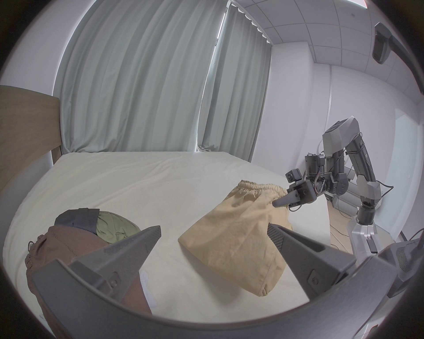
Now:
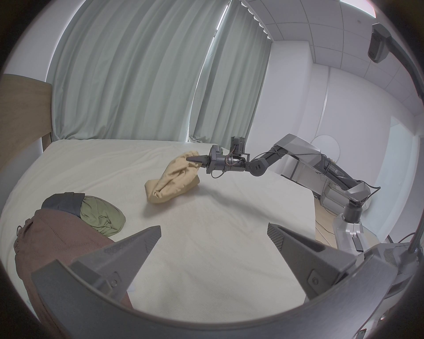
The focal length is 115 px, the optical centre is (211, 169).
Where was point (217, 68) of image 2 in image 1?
[221, 76]
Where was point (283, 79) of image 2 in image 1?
[286, 82]
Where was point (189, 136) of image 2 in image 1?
[198, 145]
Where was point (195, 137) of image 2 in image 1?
[203, 146]
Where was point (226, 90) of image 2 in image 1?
[232, 98]
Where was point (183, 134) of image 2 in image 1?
[192, 144]
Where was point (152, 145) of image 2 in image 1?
[162, 156]
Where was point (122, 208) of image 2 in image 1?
[138, 223]
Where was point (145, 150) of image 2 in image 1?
[156, 162]
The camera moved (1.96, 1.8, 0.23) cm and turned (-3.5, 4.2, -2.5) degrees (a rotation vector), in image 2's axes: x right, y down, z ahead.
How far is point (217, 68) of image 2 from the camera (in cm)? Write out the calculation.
Same point in image 1: (221, 76)
Lens distortion: too large to triangulate
Depth ≈ 113.7 cm
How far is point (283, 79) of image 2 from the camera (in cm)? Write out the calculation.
Same point in image 1: (286, 82)
Lens distortion: too large to triangulate
Depth ≈ 155.9 cm
